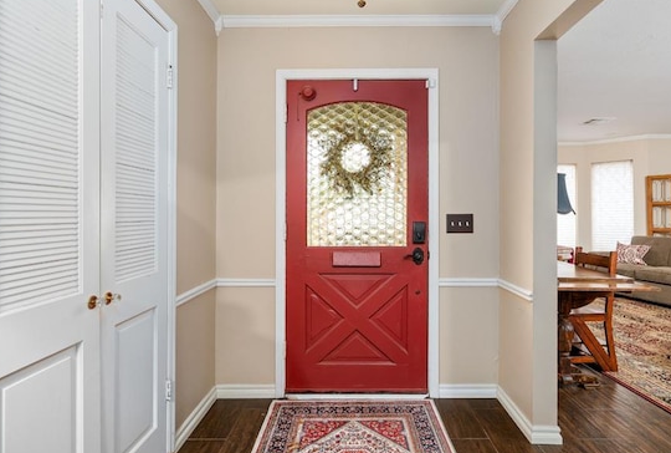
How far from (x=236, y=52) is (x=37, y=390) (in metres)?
2.32

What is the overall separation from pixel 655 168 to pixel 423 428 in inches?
265

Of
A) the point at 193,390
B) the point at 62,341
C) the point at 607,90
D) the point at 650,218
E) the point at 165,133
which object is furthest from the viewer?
the point at 650,218

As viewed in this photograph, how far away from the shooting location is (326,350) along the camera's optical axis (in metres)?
2.82

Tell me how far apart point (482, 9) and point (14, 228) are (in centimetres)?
279

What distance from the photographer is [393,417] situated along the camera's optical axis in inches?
97.6

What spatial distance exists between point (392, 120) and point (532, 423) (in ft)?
6.91

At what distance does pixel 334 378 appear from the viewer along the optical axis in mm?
2812

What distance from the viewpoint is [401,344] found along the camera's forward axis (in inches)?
110

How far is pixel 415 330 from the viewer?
109 inches

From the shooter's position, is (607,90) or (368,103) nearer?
(368,103)

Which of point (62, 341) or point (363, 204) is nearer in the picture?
point (62, 341)

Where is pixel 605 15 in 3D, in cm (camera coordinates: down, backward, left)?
(-151, -267, -194)

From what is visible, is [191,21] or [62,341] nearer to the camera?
[62,341]

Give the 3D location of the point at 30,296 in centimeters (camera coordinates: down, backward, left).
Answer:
(21, -127, 93)

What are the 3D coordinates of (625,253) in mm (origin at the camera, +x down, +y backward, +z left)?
(426, -5981, -4624)

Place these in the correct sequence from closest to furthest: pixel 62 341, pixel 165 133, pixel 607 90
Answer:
pixel 62 341
pixel 165 133
pixel 607 90

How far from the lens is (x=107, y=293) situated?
5.31 ft

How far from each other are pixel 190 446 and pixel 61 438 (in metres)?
0.98

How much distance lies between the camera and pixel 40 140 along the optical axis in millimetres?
1305

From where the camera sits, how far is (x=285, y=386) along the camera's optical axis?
9.28 ft

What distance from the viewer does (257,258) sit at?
2.83m

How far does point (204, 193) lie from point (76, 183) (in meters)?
1.15
